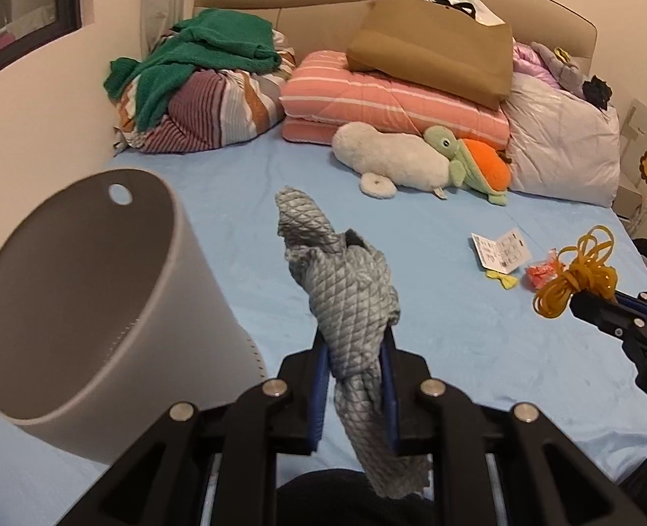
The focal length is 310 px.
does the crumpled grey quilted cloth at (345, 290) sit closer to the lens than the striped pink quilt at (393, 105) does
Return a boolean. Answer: true
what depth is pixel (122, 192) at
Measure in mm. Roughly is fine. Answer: 233
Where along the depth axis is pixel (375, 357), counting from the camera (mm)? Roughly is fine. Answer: 98
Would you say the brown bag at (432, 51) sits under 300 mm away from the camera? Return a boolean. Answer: false
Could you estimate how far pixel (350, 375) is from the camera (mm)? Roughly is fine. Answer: 97
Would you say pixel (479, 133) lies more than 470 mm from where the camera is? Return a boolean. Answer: true
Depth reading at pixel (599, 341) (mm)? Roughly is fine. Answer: 390
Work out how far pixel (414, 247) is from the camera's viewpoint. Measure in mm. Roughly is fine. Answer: 542
